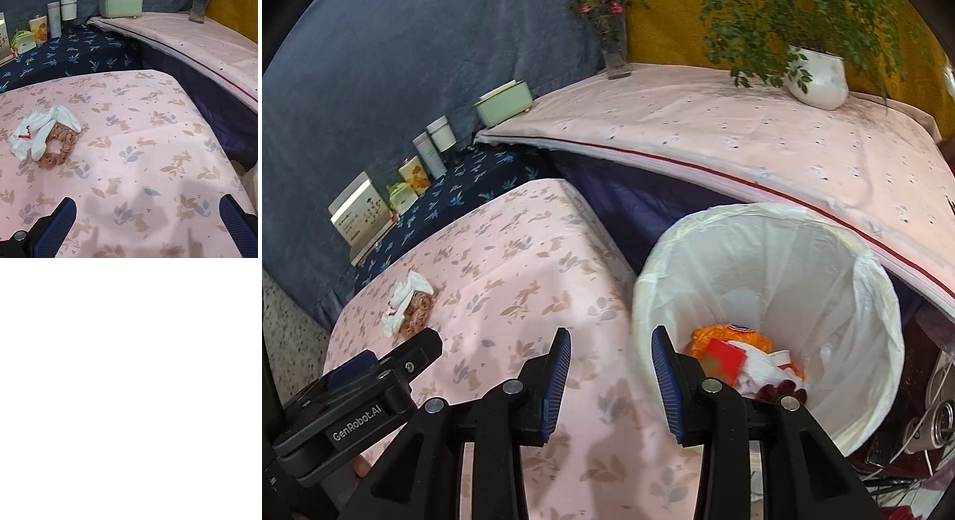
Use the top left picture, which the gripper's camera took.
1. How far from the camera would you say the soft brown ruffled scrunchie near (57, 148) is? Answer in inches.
10.0 in
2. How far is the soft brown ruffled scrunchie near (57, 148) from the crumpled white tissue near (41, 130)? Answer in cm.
3.7 cm
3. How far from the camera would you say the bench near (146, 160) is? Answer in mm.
242 mm
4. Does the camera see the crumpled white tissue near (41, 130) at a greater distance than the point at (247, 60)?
nope
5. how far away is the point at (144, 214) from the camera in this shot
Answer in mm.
188 mm
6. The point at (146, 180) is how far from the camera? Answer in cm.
22.1 cm
